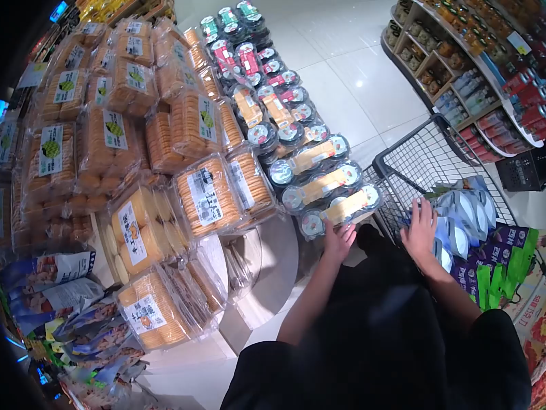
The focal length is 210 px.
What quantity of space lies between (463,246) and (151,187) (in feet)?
2.986

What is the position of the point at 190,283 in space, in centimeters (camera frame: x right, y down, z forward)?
(-17.9, 16.2, 40.0)

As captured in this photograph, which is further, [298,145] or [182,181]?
[298,145]

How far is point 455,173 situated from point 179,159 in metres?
0.957

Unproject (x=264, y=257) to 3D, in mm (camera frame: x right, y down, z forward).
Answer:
(-36, 201, 792)

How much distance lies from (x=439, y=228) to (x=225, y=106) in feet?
2.455

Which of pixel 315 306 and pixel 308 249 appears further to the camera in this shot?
pixel 308 249

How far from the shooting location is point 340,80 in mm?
1274

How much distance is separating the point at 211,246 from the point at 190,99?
33.6 cm

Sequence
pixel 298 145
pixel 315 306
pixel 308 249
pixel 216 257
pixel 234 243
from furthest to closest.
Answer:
pixel 308 249 > pixel 234 243 > pixel 298 145 > pixel 216 257 > pixel 315 306

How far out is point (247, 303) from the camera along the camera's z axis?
789mm

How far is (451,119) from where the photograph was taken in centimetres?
95.7

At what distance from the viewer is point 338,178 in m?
0.590

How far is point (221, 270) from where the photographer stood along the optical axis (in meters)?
0.473

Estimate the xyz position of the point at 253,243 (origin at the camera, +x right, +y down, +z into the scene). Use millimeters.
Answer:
(-78, 147, 794)

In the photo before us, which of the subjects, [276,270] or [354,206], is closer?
[354,206]

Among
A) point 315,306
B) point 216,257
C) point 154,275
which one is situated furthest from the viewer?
point 216,257

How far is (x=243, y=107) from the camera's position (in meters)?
0.581

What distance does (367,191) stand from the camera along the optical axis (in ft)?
1.885

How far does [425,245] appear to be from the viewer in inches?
16.38

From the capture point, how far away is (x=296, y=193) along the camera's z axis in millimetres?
622

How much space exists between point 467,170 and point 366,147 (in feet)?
2.662

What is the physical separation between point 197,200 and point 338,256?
0.368 m
